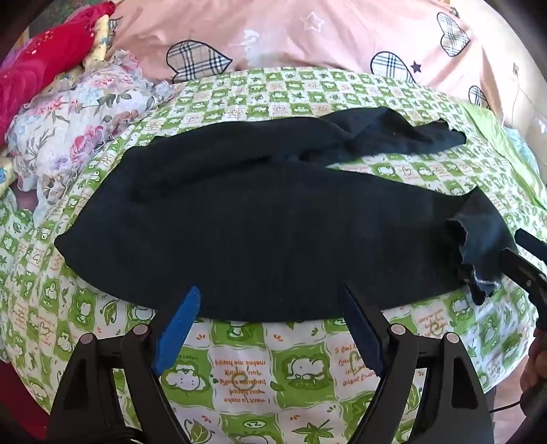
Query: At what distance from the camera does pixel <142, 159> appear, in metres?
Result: Approximately 0.19 m.
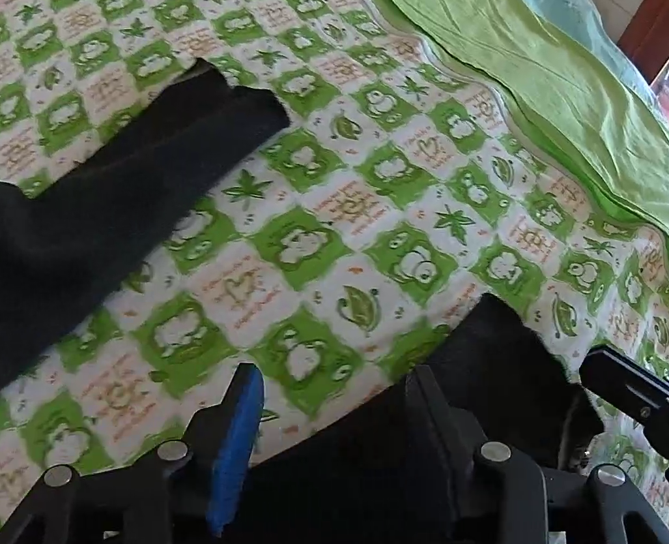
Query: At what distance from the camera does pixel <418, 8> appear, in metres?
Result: Approximately 0.36 m.
